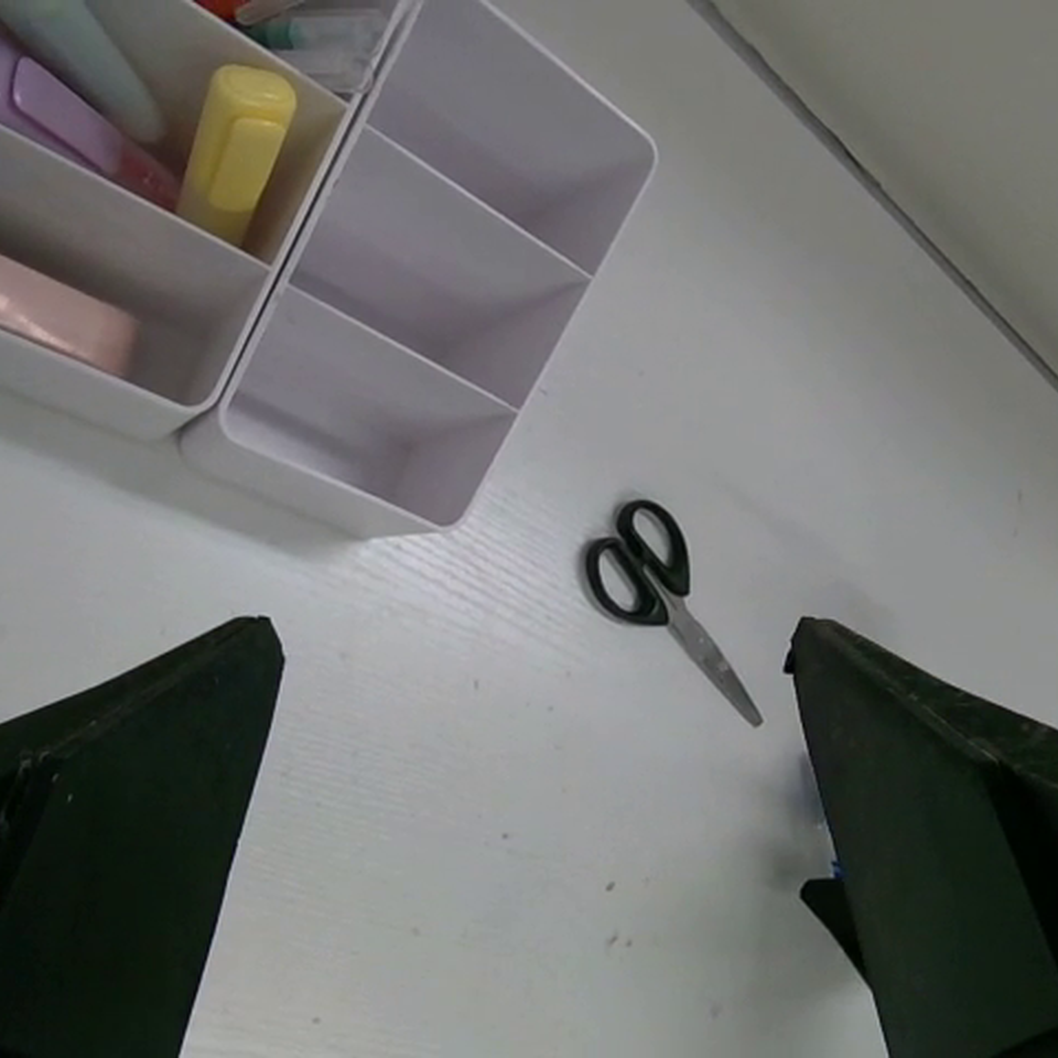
Distance from camera: which is greater, the purple highlighter at [45, 100] or the white six-compartment tray? Use a full sentence.

Between the white six-compartment tray and the purple highlighter at [45, 100], the one that lies farther from the camera is the white six-compartment tray.

If I drew a straight line from the pink eraser at [23, 305] to the purple highlighter at [45, 100], how long would it be? Round it. Use a full sentence.

The straight-line distance between the pink eraser and the purple highlighter at [45, 100] is 6 cm.

What is the distance between the white six-compartment tray at [331, 486] and the yellow highlighter at [236, 150], measured point to point? Round it. Use a full sentence.

In the real scene, the white six-compartment tray and the yellow highlighter at [236, 150] are separated by 11 cm, point to point.

Guess the length of the yellow highlighter at [236, 150]. Round it. Use a full sentence.

In the real world, the longest dimension of the yellow highlighter at [236, 150] is about 5 cm.

